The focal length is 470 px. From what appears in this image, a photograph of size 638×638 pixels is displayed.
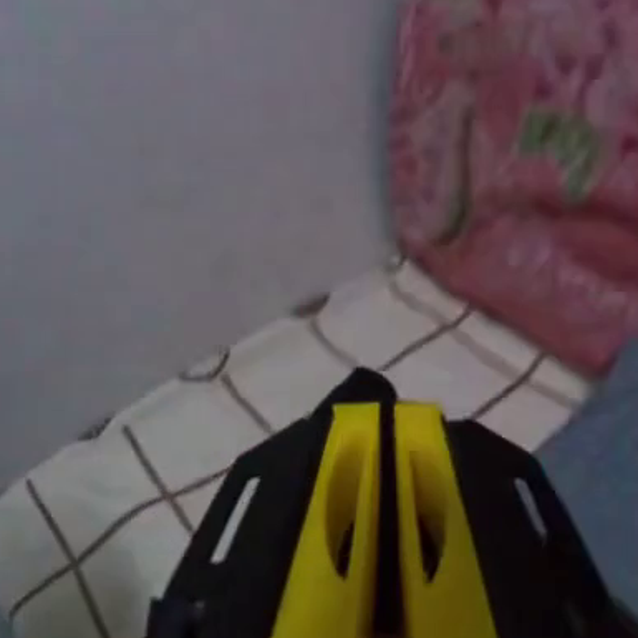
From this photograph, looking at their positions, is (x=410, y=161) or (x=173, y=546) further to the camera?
(x=410, y=161)

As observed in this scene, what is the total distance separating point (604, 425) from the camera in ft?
1.45

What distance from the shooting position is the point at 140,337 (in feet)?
2.95

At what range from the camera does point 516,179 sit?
71.7 centimetres

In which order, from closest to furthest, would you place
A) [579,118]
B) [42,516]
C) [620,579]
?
[620,579] → [579,118] → [42,516]

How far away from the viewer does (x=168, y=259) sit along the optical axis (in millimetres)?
864

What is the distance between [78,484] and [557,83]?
3.467 ft

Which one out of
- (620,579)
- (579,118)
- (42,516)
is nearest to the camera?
(620,579)

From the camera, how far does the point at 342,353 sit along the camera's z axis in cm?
98.2

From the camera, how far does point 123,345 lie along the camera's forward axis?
88.7cm

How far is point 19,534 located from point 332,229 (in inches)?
34.98

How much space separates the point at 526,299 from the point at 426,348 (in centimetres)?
24.4

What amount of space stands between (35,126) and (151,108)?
0.18 meters

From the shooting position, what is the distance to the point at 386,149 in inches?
38.35

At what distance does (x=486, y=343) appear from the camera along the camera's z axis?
94.8 cm

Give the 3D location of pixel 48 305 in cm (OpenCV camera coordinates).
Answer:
(-47.8, -5.0, 77.7)

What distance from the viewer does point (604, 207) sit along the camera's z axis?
0.60 meters

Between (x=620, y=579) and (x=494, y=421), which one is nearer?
(x=620, y=579)

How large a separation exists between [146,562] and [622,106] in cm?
97.8

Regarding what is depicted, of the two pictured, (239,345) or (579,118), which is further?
(239,345)

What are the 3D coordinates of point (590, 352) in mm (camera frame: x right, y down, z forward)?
(462, 34, 717)

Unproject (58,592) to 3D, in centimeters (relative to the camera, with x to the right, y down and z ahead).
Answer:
(-47.7, 43.0, 65.2)

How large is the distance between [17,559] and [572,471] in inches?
37.34
